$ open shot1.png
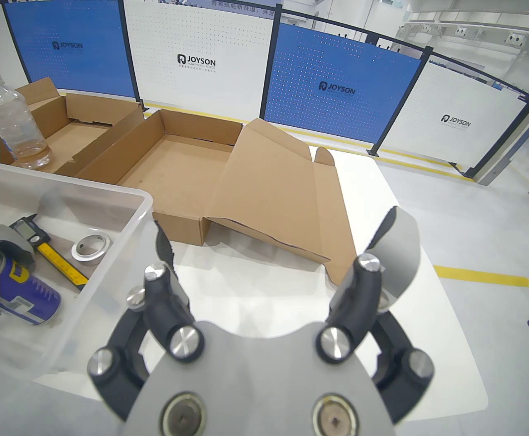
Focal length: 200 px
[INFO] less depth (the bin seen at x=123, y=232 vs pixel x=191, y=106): The bin seen at x=123, y=232
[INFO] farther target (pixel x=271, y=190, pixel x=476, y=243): Pixel x=476, y=243
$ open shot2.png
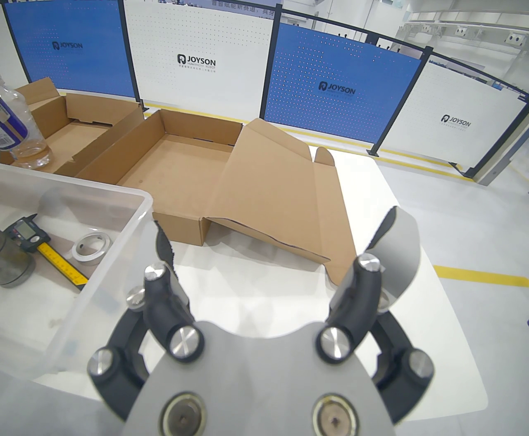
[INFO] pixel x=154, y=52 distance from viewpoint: 197 centimetres
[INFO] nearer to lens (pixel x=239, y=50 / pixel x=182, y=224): Pixel x=182, y=224
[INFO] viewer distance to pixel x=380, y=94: 205 centimetres
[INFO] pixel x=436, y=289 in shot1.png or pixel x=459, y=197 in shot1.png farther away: Pixel x=459, y=197 in shot1.png
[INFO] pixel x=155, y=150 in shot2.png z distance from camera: 46 centimetres
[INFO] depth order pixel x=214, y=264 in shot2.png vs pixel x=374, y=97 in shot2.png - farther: Pixel x=374, y=97 in shot2.png
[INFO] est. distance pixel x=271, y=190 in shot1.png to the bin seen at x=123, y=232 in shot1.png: 24 centimetres
